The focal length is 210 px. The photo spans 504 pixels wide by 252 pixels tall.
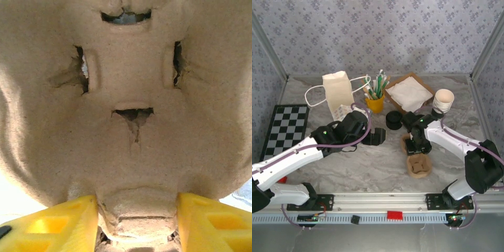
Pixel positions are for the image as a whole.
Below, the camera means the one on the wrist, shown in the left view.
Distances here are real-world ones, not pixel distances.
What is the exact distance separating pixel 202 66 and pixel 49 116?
0.221 ft

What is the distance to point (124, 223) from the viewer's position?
87mm

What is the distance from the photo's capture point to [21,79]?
67 millimetres

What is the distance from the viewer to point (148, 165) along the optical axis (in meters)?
0.09

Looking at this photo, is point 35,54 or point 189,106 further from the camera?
point 189,106

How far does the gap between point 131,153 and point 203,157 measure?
0.103 feet

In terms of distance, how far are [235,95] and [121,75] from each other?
0.05 m

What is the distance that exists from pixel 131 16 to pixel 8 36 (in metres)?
0.05

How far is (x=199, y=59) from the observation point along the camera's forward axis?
0.09 meters

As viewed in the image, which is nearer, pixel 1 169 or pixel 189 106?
pixel 1 169

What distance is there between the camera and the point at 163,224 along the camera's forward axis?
87 mm

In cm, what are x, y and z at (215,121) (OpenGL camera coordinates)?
(3.8, 0.2, -8.5)

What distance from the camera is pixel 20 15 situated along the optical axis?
0.222 ft

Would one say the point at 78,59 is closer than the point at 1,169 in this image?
No

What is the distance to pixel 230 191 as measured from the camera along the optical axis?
81mm

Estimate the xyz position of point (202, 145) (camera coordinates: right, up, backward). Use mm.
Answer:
(34, -9, -89)

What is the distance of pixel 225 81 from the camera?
7.4 cm
